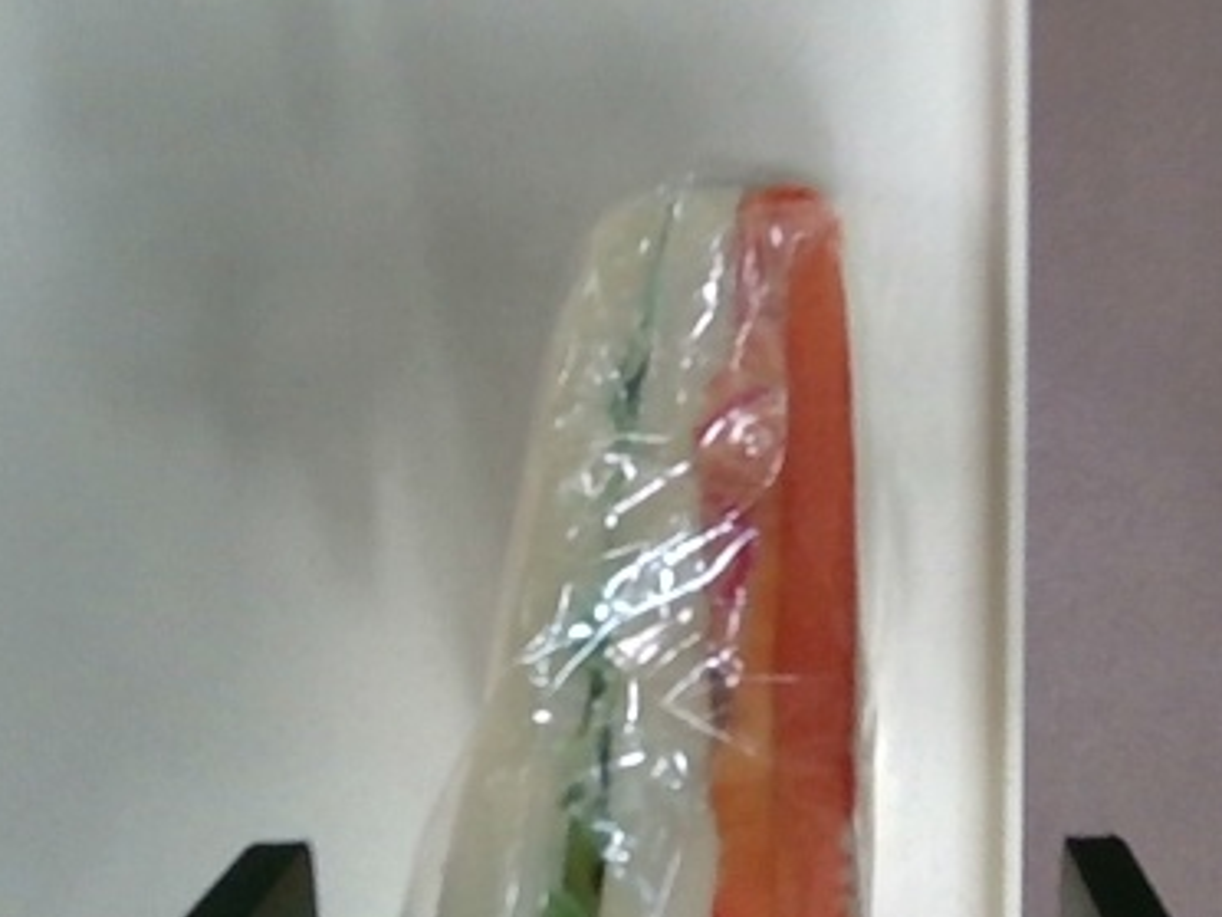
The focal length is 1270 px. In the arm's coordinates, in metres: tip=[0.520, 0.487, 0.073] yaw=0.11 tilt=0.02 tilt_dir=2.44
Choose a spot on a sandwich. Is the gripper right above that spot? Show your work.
Sandwich: pixel (681, 691)
Going straight down, the gripper lands at: (700, 850)
Offset right in the picture ~ -0.003 m
Offset up in the picture ~ 0.016 m
Picture right, in the arm's axes = (cos(yaw), sin(yaw)) = (cos(0.11), sin(0.11)) = (0.994, 0.110)
Picture up, in the arm's axes = (-sin(yaw), cos(yaw)) = (-0.110, 0.994)
Move = offset right * picture right + offset up * picture up = -0.003 * (0.994, 0.110) + 0.016 * (-0.110, 0.994) = (-0.005, 0.016) m
New position = tip + move = (0.520, 0.487) + (-0.005, 0.016) = (0.515, 0.503) m
Length of the move = sqrt((-0.005)**2 + 0.016**2) = 0.017 m
Lined up (within 0.02 m)? 0.017 < 0.02, so yes
